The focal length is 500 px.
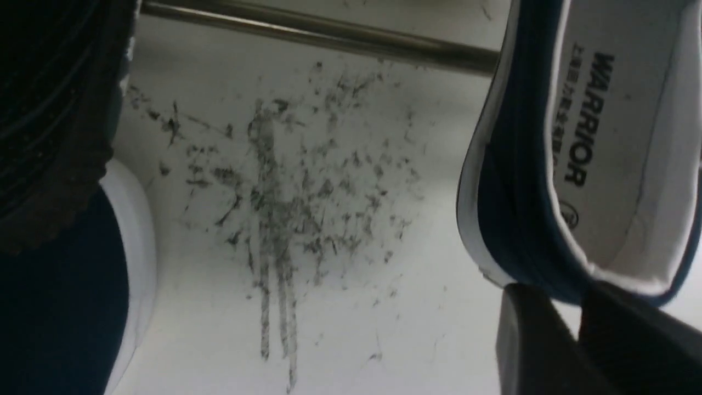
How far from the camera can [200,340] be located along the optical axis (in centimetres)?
25.8

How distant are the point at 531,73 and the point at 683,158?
0.074 m

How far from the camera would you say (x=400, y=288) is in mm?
275

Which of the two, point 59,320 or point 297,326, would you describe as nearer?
point 59,320

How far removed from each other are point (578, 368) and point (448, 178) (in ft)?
0.677

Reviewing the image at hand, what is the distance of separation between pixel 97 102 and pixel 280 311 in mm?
142

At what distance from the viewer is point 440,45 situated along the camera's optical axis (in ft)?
0.694

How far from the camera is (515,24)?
0.153 m

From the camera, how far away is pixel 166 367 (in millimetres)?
254

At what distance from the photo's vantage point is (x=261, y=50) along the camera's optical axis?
0.882ft

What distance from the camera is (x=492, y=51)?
0.215m

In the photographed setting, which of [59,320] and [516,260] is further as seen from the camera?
[59,320]

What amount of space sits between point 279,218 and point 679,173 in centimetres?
18.0

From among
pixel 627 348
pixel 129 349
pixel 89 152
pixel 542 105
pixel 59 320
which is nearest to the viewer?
pixel 627 348

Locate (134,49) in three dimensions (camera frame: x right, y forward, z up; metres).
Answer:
(-0.113, 0.259, 0.080)

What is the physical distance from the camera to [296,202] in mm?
269

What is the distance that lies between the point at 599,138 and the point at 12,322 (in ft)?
0.779

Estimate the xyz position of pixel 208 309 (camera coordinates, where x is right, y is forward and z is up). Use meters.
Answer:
(-0.074, 0.259, -0.056)

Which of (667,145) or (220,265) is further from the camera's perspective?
(220,265)

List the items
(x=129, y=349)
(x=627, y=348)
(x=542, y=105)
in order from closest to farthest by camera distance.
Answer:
(x=627, y=348) < (x=542, y=105) < (x=129, y=349)

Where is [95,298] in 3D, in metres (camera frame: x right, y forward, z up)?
(-0.108, 0.210, -0.040)

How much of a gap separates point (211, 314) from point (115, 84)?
0.431ft

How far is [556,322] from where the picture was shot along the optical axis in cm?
9.6
